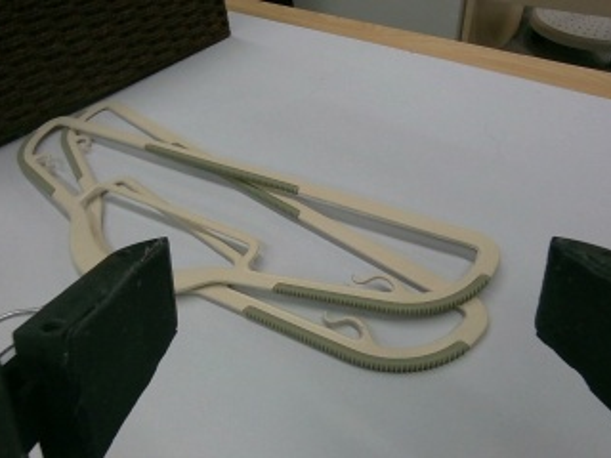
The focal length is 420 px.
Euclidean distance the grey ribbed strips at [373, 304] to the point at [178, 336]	10.9 centimeters.
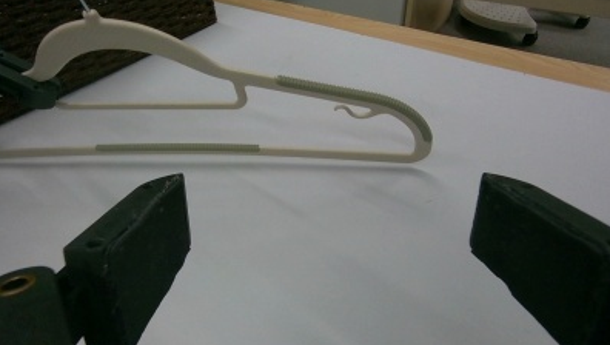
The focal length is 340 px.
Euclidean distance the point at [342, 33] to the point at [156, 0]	25.0 centimeters.
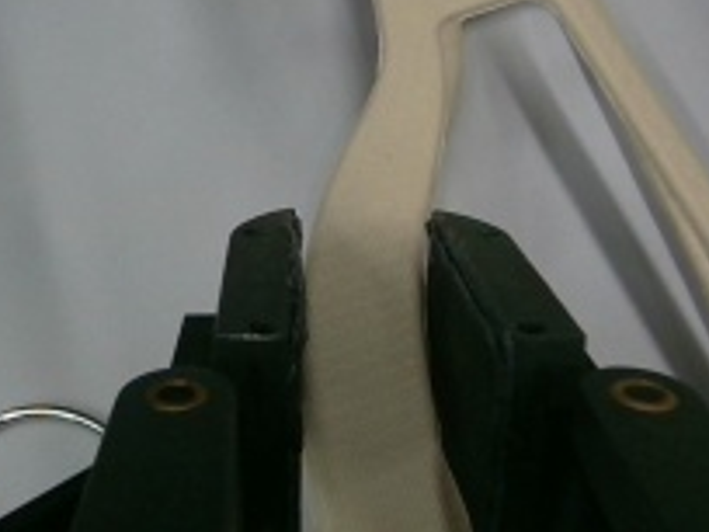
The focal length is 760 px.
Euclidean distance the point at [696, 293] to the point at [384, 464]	6.9 centimeters.
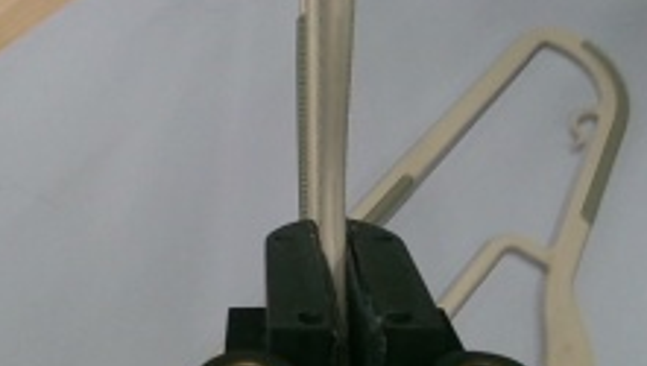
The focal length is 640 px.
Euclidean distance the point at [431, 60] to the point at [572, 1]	9.2 centimeters.
